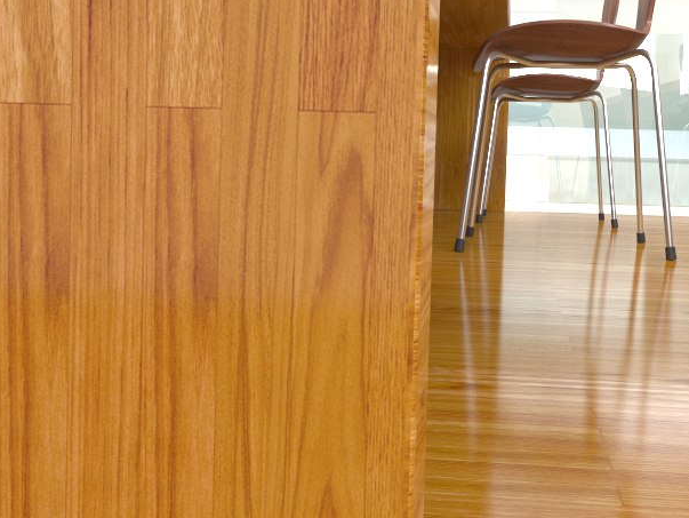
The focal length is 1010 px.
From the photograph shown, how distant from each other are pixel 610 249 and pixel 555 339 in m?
1.06

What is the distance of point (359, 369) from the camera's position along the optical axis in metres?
0.32

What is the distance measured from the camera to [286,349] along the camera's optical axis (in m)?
0.32

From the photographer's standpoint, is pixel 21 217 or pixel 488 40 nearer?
pixel 21 217

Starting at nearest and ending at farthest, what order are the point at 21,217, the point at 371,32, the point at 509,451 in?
1. the point at 371,32
2. the point at 21,217
3. the point at 509,451

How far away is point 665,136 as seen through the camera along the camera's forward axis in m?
3.46

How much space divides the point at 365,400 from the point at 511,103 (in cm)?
328

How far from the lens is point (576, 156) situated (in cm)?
349

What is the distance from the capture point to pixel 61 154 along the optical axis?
0.33 metres

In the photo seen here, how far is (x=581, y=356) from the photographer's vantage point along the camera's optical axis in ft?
2.59

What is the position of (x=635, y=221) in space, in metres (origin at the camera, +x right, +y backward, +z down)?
(0.89, -3.03, -0.11)

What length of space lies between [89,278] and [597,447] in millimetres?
309

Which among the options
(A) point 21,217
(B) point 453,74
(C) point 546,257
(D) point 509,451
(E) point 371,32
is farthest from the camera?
(B) point 453,74

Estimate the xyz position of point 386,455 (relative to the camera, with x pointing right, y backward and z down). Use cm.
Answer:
(1, -32, 6)

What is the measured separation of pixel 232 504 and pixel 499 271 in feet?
3.72

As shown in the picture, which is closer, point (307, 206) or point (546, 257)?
point (307, 206)

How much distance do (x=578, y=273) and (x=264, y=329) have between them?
1160 mm

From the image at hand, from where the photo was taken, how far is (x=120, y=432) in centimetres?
33

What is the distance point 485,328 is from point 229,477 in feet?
2.01

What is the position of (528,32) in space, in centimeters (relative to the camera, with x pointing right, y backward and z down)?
(32, -173, -39)

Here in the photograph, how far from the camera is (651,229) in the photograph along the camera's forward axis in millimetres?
2615

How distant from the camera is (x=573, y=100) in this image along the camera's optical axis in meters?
2.80

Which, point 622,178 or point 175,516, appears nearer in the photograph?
point 175,516
